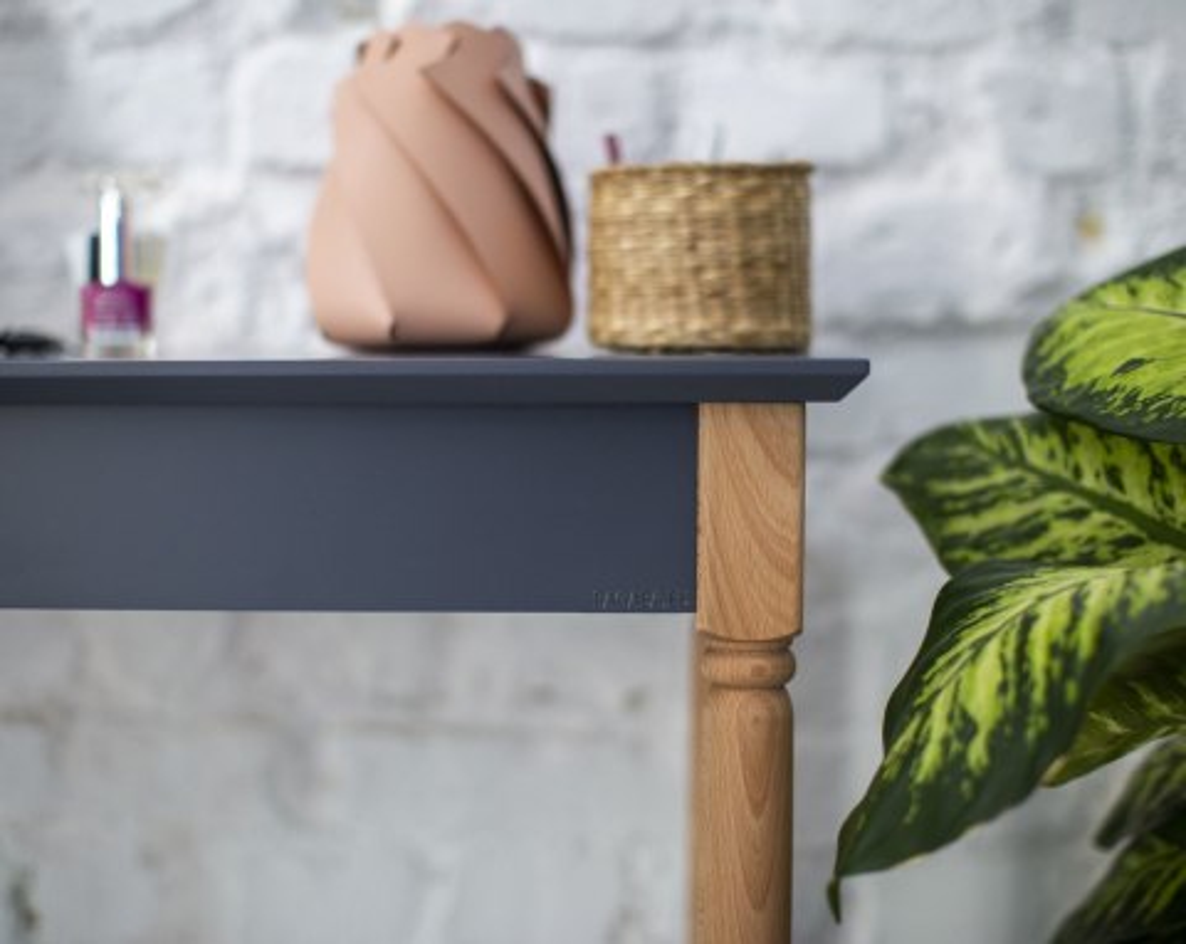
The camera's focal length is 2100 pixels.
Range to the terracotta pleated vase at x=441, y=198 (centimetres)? 87.9 cm
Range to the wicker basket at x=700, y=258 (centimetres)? 86.2 cm
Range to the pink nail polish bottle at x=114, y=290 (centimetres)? 90.3 cm
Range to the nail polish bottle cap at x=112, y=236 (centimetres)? 90.8 cm
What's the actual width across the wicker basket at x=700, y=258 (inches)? 3.6 in
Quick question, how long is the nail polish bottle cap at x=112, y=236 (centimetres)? 4.4 cm
